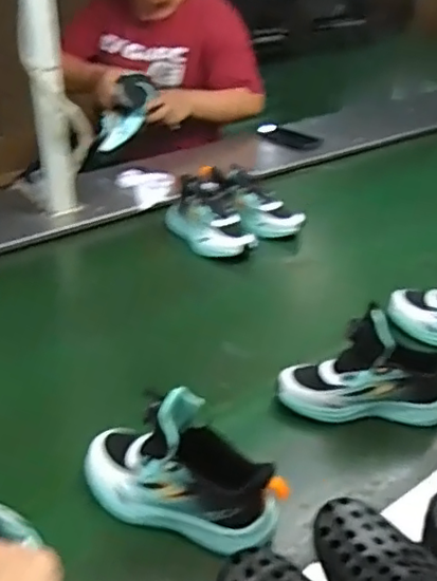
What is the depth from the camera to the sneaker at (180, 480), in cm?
65.0
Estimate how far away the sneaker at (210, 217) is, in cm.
122.3
